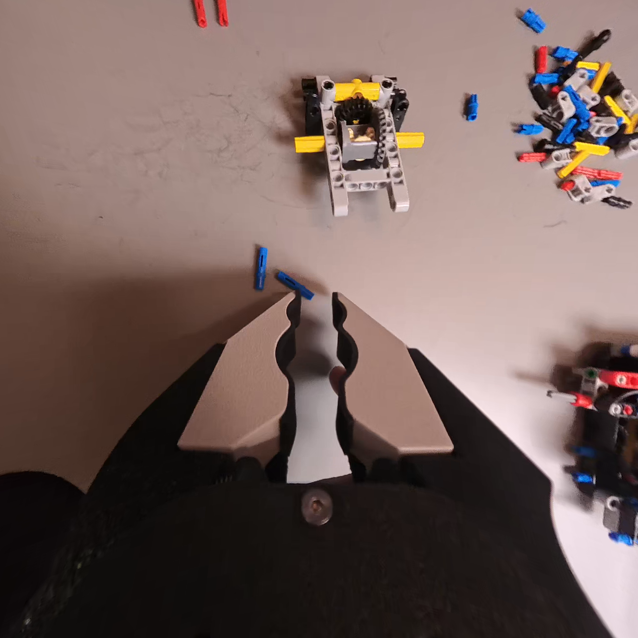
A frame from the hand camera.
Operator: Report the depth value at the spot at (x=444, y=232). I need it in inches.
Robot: Close to 6.6 inches.
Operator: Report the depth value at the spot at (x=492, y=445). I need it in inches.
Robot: Close to 2.5 inches.
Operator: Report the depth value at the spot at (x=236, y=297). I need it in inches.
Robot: Close to 6.2 inches.
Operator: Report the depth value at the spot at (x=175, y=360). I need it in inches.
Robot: Close to 6.0 inches.
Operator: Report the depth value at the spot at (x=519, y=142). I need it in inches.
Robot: Close to 6.8 inches.
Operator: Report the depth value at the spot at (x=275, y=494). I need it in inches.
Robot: Close to 2.0 inches.
